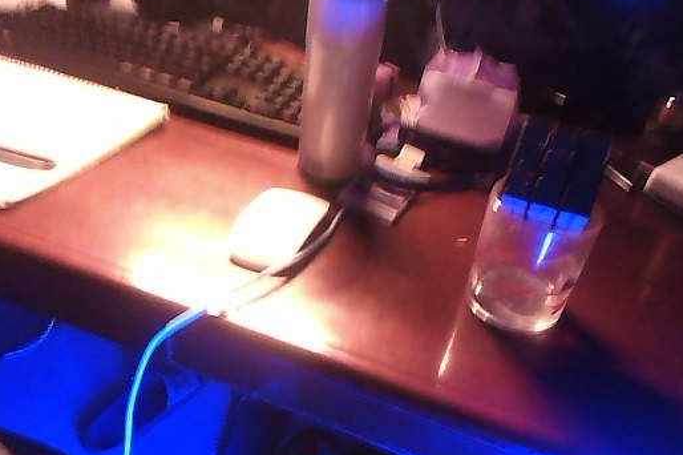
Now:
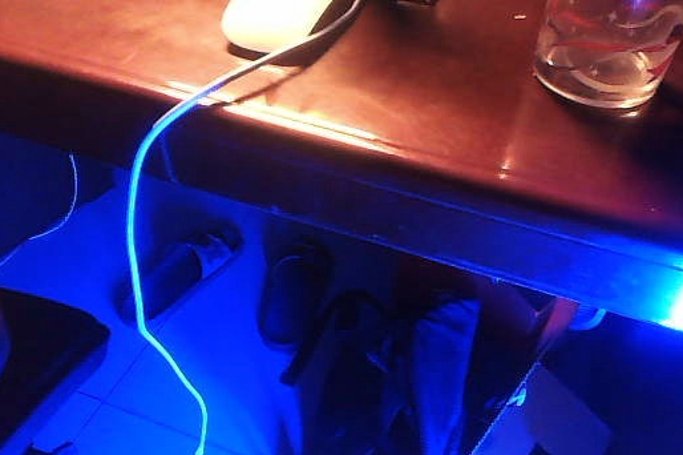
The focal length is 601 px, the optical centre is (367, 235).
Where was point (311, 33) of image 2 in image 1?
[297, 252]
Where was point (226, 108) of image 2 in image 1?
[228, 318]
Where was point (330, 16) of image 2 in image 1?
[313, 236]
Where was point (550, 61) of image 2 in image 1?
[478, 291]
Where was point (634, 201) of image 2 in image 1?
[534, 417]
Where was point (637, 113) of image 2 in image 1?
[543, 337]
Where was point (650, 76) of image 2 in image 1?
[552, 310]
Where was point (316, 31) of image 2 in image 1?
[301, 249]
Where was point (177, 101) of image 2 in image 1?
[187, 308]
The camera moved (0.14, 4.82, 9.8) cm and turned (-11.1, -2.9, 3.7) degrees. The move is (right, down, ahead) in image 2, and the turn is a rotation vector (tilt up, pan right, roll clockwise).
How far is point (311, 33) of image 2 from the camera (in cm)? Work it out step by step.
Same point in image 1: (297, 252)
Lens distortion: small
Without the rotation = (297, 252) rotated by (11.1, 2.9, -3.7) degrees = (325, 138)
Shift in y = 138 - 33 = 105 px
Pixels from centre = 138 - 235 = -97 px
Depth = (focal length * move down - pixels from centre * move ahead) / shift = (601 * 4.82 - (-97) * 9.8) / 105 = (2896.82 - (-950.6)) / 105 = 3847.42 / 105 = 36.6 cm
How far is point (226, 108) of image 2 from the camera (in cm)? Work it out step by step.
Same point in image 1: (228, 318)
Lens distortion: small
Without the rotation = (228, 318) rotated by (11.1, 2.9, -3.7) degrees = (263, 208)
Shift in y = 208 - 108 = 100 px
Pixels from centre = 208 - 235 = -27 px
Depth = (focal length * move down - pixels from centre * move ahead) / shift = (601 * 4.82 - (-27) * 9.8) / 100 = (2896.82 - (-264.6)) / 100 = 3161.42 / 100 = 31.6 cm
